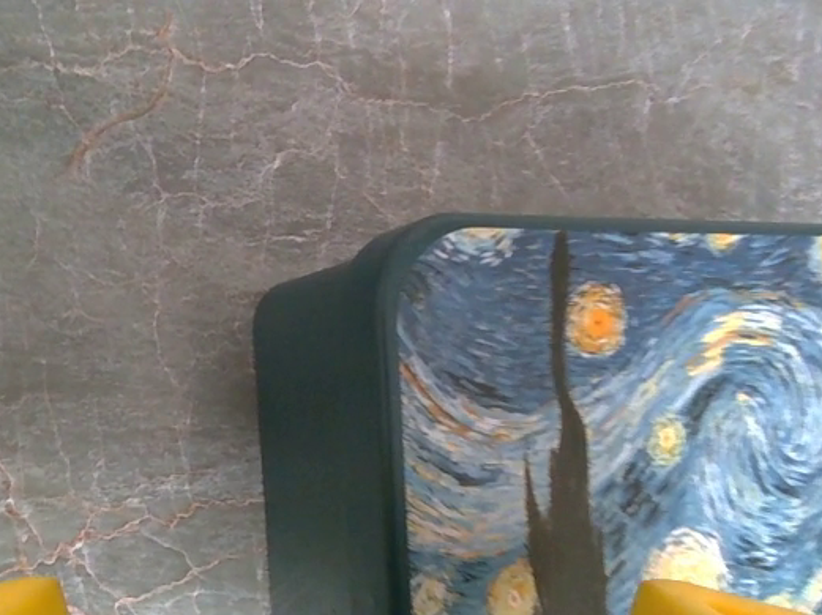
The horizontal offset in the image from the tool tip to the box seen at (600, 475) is 0.043 metres right.
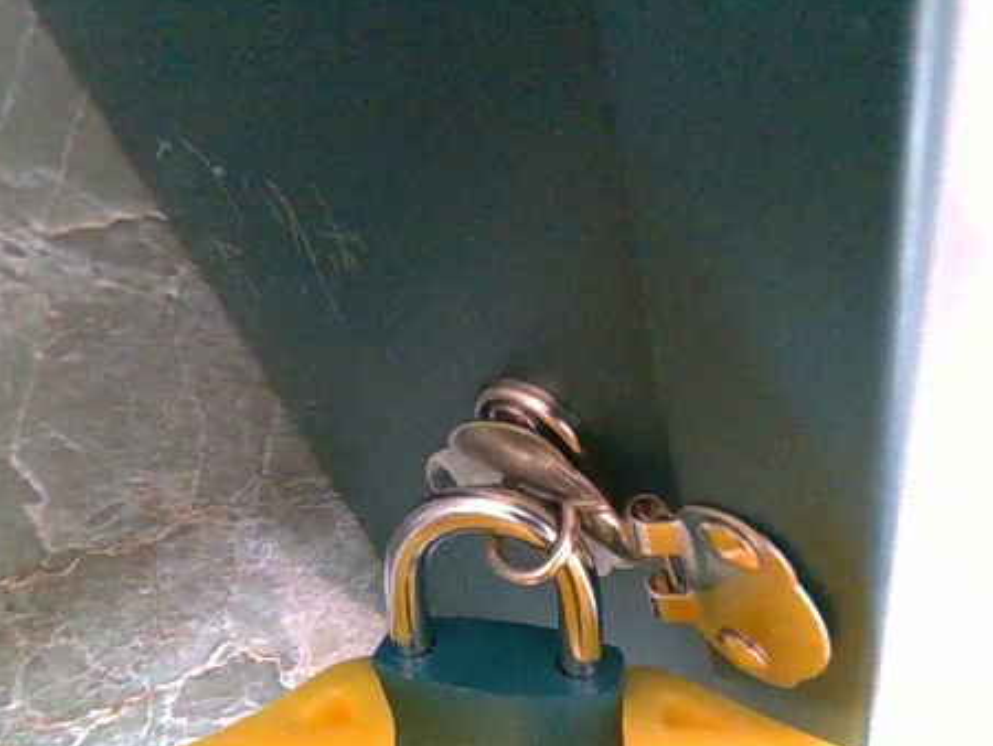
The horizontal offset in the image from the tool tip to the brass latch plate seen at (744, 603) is 0.020 metres right.
